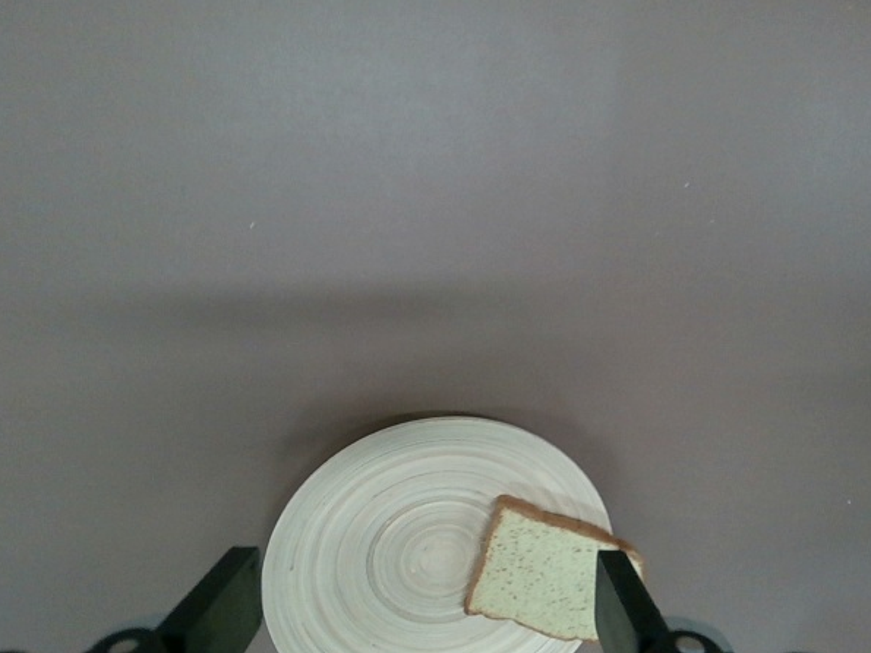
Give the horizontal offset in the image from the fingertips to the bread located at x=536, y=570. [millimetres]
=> right 69 mm
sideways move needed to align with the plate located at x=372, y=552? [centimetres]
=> left 7.2 cm
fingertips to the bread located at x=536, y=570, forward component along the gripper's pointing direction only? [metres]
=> 0.311 m
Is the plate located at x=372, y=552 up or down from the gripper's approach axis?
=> down
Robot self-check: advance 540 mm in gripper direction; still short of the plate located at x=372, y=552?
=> no
